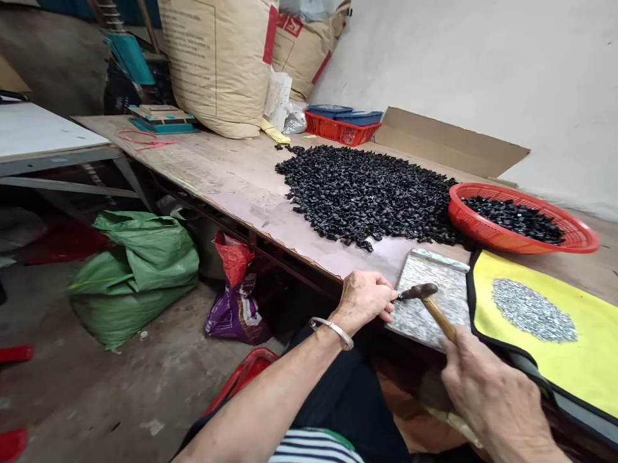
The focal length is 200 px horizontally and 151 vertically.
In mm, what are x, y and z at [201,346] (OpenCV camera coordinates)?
(-436, 620, 838)

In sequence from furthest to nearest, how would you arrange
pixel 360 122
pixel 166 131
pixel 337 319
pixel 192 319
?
pixel 192 319 > pixel 360 122 > pixel 166 131 > pixel 337 319

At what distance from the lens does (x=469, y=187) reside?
55.0cm

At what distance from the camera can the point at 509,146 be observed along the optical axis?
2.556 ft

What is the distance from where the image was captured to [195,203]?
0.66 m

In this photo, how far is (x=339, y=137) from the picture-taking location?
36.82 inches

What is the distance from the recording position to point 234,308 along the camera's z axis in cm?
76.7

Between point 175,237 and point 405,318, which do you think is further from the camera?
point 175,237

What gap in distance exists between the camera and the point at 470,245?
1.533ft

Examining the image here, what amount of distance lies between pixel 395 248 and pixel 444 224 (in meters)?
0.20

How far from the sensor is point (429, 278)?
360mm

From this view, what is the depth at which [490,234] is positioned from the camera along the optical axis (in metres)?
0.42

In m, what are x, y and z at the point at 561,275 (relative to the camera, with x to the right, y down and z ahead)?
(0.568, 0.132, 0.445)

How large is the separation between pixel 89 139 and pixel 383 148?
1.07m

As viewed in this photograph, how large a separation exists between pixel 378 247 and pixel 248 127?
784 millimetres

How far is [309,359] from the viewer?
219 millimetres

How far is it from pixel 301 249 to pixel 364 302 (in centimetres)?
17.6

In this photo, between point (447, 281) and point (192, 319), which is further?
point (192, 319)

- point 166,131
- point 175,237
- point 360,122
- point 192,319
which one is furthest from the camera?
point 192,319

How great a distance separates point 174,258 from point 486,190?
1016 millimetres

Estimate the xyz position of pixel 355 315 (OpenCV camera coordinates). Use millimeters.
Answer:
(54, 129, 236)

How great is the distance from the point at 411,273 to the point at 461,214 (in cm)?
23.9

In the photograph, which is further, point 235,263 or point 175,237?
point 175,237
